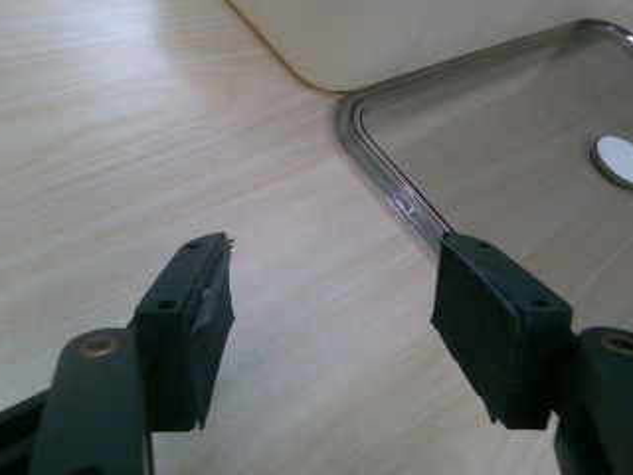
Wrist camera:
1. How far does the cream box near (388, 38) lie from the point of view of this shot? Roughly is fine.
20 centimetres
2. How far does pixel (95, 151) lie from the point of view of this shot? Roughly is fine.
16 centimetres
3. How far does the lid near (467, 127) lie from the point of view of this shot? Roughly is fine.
23 centimetres
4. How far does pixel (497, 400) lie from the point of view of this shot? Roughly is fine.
8 centimetres
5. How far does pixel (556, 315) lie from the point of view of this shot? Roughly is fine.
7 centimetres
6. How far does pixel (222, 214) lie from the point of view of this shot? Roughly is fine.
16 centimetres
